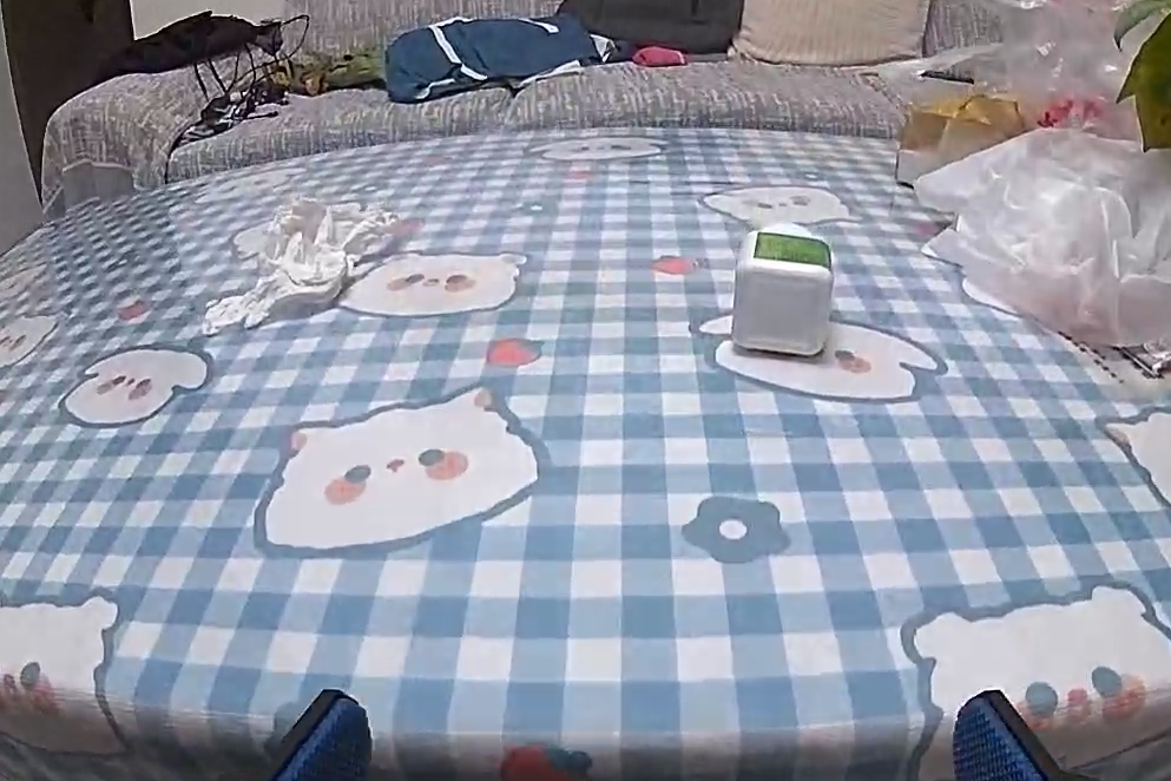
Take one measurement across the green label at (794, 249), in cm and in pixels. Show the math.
Physical span ≈ 3.2 cm
Endpoints: (756, 244), (830, 254)
Span in pixels = √((830 - 756)² + (254 - 244)²) = 75 px
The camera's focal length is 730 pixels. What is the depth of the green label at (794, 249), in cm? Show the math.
Depth = focal length · physical span / span in pixels = 730 · 3.2 / 75 = 31.1 cm
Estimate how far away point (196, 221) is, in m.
0.482
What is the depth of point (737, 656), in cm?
19.1
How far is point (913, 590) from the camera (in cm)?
20.9
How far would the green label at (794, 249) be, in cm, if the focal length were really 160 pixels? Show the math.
Depth = focal length · physical span / span in pixels = 160 · 3.2 / 75 = 6.8 cm
